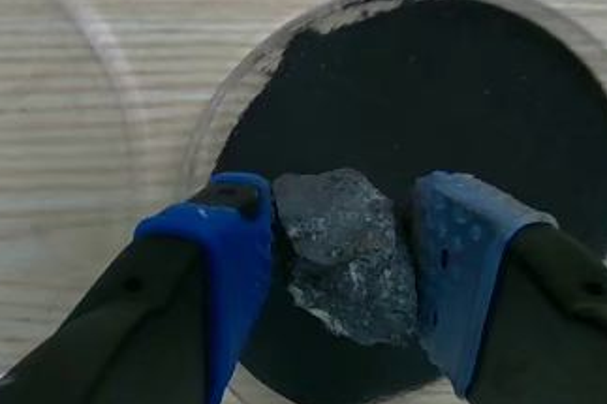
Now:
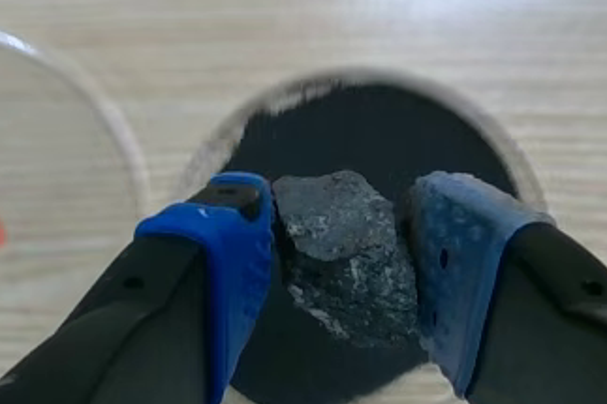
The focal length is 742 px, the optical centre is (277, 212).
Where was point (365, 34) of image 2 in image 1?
out of view
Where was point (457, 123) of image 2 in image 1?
[550, 61]
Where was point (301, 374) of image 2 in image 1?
[333, 368]
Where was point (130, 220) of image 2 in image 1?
[124, 174]
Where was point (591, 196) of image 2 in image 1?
out of view
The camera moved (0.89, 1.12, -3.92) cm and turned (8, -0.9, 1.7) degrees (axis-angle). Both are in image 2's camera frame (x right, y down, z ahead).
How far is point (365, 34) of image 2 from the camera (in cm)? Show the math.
Same point in image 1: out of view, so can't triangulate
Depth ≈ 17.6 cm
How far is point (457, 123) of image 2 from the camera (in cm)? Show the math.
Same point in image 1: (550, 61)
Lens distortion: small
Corrected for the turn = (550, 61) rotated by (-8, 0.9, -1.7) degrees = (555, 158)
Parallax in x = 555 - 457 = 98 px
Pixels from centre = 555 - 277 = 278 px
Depth = (focal length * move right - pixels from centre * move ahead) / parallax = (742 * 0.89 - 278 * (-3.92)) / 98 = (660.38 - (-1089.76)) / 98 = 1750.14 / 98 = 17.9 cm
